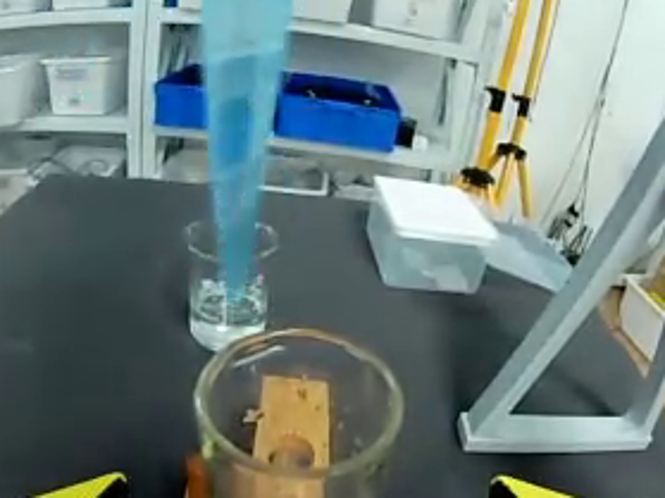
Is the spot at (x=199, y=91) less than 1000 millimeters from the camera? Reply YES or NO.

NO.

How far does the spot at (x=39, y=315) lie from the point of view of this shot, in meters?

Approx. 0.358 meters.

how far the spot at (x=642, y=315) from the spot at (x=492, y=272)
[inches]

Approx. 70.3 inches.

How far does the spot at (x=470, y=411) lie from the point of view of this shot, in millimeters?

Approx. 315 millimeters.

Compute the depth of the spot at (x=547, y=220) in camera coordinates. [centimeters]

Approx. 248.2 centimeters.

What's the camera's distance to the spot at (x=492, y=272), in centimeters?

Approx. 53.6 centimeters.

